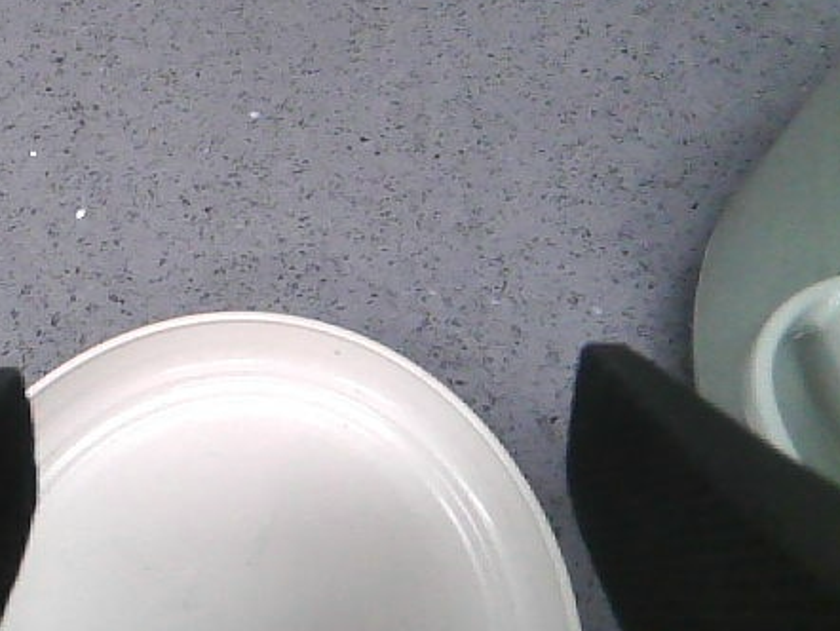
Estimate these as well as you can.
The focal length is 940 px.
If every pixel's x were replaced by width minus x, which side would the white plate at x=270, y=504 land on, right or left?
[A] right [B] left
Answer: A
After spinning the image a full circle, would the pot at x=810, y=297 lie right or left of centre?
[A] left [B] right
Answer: B
